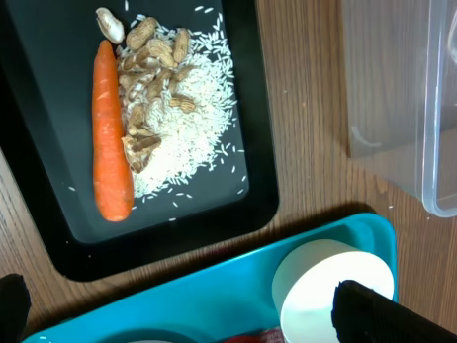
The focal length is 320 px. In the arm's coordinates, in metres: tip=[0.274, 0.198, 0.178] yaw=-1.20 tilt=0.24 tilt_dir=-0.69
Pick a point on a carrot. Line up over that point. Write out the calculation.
Carrot: at (112, 171)
Spot straight below the gripper: (136, 154)
Gap right in the picture ~ -0.019 m
Gap up in the picture ~ -0.012 m
Picture right, in the arm's axes = (cos(yaw), sin(yaw)) = (cos(-1.20), sin(-1.20)) = (0.362, -0.932)
Picture up, in the arm's axes = (-sin(yaw), cos(yaw)) = (0.932, 0.362)
Move = gap right * picture right + gap up * picture up = -0.019 * (0.362, -0.932) + (-0.012) * (0.932, 0.362) = (-0.018, 0.013) m
Target = tip + move = (0.274, 0.198) + (-0.018, 0.013) = (0.256, 0.211) m
Length of the move = sqrt((-0.018)**2 + 0.013**2) = 0.022 m
Lined up already (within 0.02 m)? 0.022 >= 0.02, so no
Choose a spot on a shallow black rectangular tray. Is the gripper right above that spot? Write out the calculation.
Shallow black rectangular tray: at (33, 88)
Spot straight below the gripper: (136, 154)
Gap right in the picture ~ -0.073 m
Gap up in the picture ~ 0.047 m
Picture right, in the arm's axes = (cos(yaw), sin(yaw)) = (cos(-1.20), sin(-1.20)) = (0.362, -0.932)
Picture up, in the arm's axes = (-sin(yaw), cos(yaw)) = (0.932, 0.362)
Move = gap right * picture right + gap up * picture up = -0.073 * (0.362, -0.932) + 0.047 * (0.932, 0.362) = (0.017, 0.085) m
Target = tip + move = (0.274, 0.198) + (0.017, 0.085) = (0.291, 0.283) m
Length of the move = sqrt(0.017**2 + 0.085**2) = 0.087 m
Lined up (within 0.02 m)? 0.087 >= 0.02, so no
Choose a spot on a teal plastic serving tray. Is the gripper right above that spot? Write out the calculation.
Teal plastic serving tray: at (208, 306)
Spot straight below the gripper: (136, 154)
Gap right in the picture ~ 0.072 m
Gap up in the picture ~ -0.177 m
Picture right, in the arm's axes = (cos(yaw), sin(yaw)) = (cos(-1.20), sin(-1.20)) = (0.362, -0.932)
Picture up, in the arm's axes = (-sin(yaw), cos(yaw)) = (0.932, 0.362)
Move = gap right * picture right + gap up * picture up = 0.072 * (0.362, -0.932) + (-0.177) * (0.932, 0.362) = (-0.139, -0.131) m
Target = tip + move = (0.274, 0.198) + (-0.139, -0.131) = (0.135, 0.067) m
Length of the move = sqrt((-0.139)**2 + (-0.131)**2) = 0.191 m
Lined up (within 0.02 m)? 0.191 >= 0.02, so no
